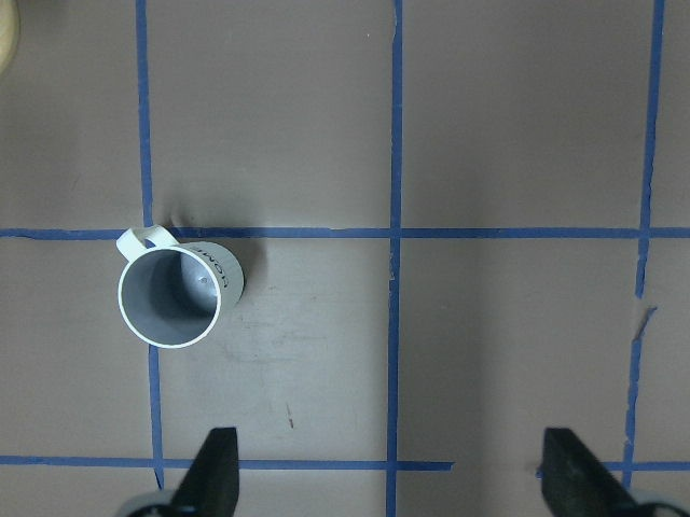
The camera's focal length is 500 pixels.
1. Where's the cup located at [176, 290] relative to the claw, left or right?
Left.
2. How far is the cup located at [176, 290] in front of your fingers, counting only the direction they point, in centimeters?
33.4 centimeters.
